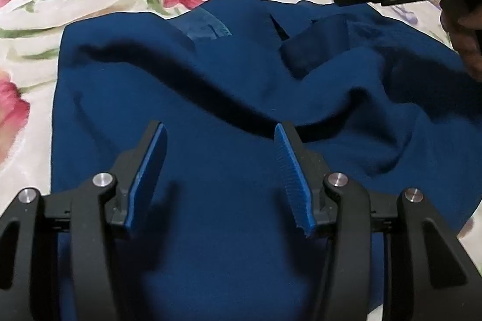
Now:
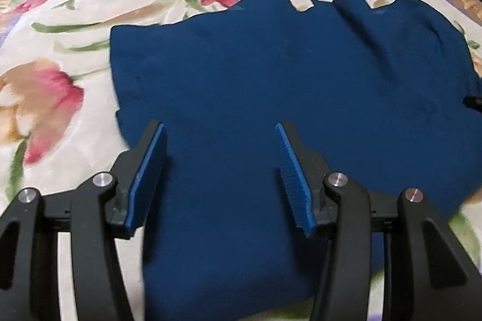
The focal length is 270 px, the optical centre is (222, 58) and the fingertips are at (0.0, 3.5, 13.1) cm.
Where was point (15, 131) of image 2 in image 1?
out of view
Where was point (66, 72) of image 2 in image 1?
[16, 84]
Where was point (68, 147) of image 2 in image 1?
[12, 168]
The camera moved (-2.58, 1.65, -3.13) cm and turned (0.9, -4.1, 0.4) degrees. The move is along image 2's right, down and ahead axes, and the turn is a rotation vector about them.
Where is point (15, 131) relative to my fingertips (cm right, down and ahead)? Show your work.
Match in image 1: out of view, so can't triangulate
Depth by eye ≈ 19.5 cm
Right of the camera ≈ -19.9 cm
Down from the camera ≈ 7.0 cm
From the fingertips = (right, down, depth) − fingertips = (-19.9, 7.0, 19.5) − (0.0, 3.5, 13.1) = (-19.9, 3.5, 6.4) cm
Is that point where the fingertips would close? no
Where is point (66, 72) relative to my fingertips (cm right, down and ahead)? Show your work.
Match in image 1: (16, 84)
Lens distortion: too large to triangulate
Depth by eye ≈ 26.9 cm
Right of the camera ≈ -17.7 cm
Down from the camera ≈ 1.6 cm
From the fingertips = (right, down, depth) − fingertips = (-17.7, 1.6, 26.9) − (0.0, 3.5, 13.1) = (-17.7, -1.9, 13.8) cm
Is that point where the fingertips would close? no
